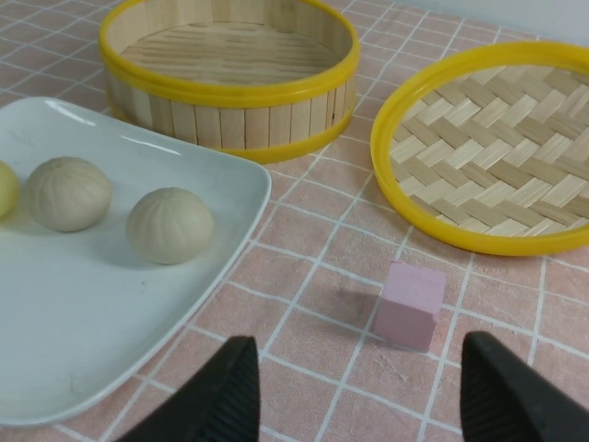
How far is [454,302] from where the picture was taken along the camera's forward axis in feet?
1.158

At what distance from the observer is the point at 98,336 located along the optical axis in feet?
1.061

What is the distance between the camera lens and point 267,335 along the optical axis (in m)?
0.330

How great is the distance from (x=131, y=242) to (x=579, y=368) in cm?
28.1

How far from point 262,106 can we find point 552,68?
0.850 feet

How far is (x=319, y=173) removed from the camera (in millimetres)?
456

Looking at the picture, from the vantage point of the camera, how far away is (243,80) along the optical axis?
1.683ft

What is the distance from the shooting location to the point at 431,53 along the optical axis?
2.124 feet

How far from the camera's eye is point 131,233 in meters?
0.351

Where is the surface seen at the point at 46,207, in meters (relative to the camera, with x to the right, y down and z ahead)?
(-0.154, -0.008, 0.363)

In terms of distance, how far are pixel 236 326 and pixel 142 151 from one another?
183 millimetres

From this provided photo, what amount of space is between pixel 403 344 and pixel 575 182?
0.197 meters

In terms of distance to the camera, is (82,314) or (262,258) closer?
(82,314)

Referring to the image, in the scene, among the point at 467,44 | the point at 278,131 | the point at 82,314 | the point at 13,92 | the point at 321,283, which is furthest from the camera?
the point at 467,44

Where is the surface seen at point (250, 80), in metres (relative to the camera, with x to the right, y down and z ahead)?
(-0.039, -0.128, 0.514)

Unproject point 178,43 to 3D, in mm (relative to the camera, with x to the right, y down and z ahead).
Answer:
(-114, -174, 564)

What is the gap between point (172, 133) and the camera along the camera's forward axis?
45.0 cm

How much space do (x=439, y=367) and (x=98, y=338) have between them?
19.4cm

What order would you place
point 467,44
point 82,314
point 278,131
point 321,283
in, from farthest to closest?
point 467,44 > point 278,131 > point 321,283 > point 82,314

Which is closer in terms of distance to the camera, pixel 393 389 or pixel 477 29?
pixel 393 389

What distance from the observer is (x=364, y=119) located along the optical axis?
0.525 m

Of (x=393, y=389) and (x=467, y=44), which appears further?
(x=467, y=44)

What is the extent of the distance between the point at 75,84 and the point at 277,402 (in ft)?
1.283
